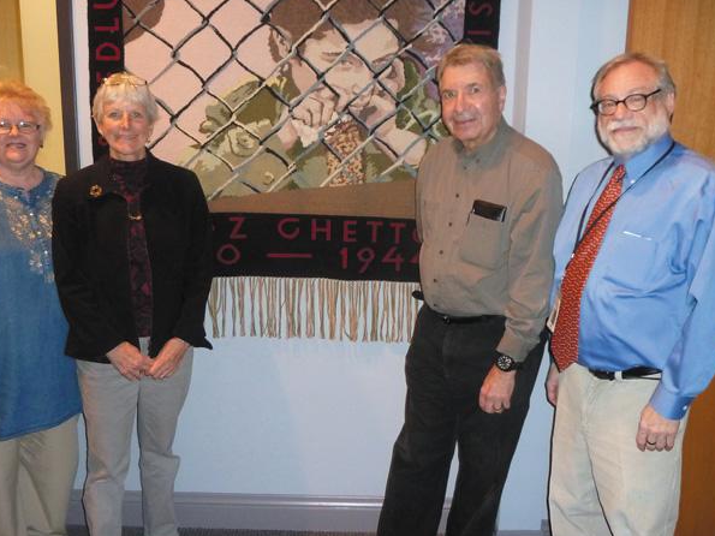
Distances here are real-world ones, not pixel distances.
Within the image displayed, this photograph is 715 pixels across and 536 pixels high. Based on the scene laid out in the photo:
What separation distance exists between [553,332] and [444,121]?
67 cm

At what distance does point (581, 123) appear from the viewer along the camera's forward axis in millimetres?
1982

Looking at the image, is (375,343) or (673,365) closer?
(673,365)

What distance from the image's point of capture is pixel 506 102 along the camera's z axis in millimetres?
2059

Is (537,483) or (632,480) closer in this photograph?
(632,480)

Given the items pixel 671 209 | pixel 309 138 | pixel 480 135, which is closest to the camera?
pixel 671 209

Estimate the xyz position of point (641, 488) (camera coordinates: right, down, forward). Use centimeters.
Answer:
(65, 50, 150)

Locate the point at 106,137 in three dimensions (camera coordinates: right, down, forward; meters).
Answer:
(-0.69, -0.36, 1.78)

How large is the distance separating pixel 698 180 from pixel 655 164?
0.11 metres

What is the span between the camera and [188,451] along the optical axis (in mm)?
2296

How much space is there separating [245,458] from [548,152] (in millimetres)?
1453

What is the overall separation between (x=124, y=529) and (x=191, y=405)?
510 millimetres

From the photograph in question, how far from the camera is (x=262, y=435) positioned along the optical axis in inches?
90.0

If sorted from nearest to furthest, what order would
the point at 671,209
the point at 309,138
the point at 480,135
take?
the point at 671,209 → the point at 480,135 → the point at 309,138

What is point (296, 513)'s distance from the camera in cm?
232

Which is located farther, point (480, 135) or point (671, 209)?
point (480, 135)

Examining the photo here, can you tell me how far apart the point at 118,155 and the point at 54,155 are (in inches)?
21.6

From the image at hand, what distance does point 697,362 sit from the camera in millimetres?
1383

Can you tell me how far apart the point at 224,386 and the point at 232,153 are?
804 mm

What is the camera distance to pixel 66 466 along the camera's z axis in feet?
6.56

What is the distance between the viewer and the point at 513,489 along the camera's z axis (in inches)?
84.3

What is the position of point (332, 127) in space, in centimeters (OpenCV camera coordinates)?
(-8, -44, 203)

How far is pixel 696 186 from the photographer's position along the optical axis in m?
1.39
